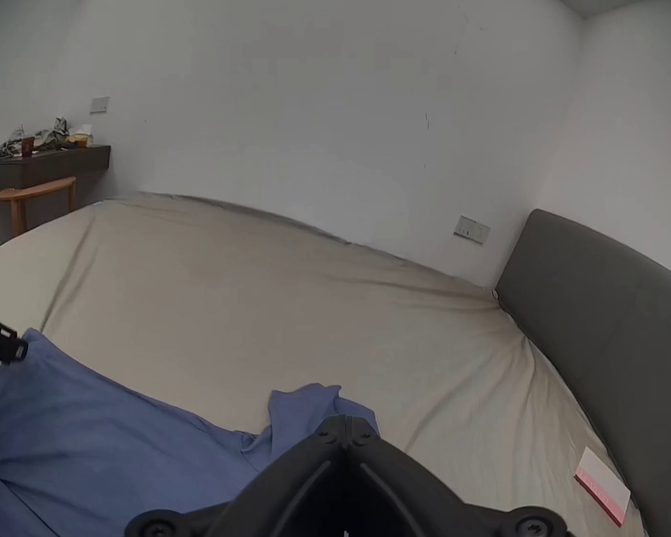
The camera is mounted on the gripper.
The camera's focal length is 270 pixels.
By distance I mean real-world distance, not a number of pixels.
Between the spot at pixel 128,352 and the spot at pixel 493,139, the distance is 148.4 cm.
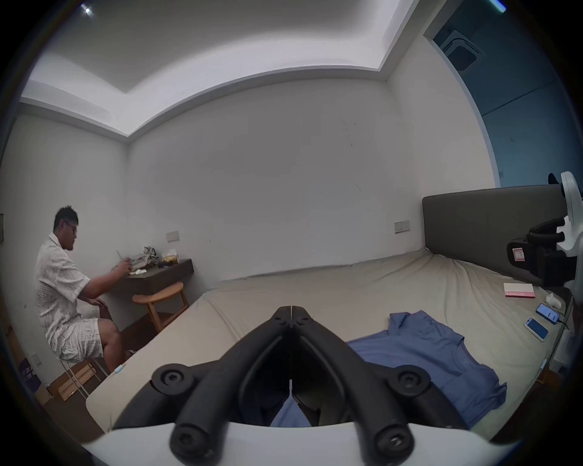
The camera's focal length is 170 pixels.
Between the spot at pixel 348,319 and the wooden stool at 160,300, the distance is 113.3 cm.
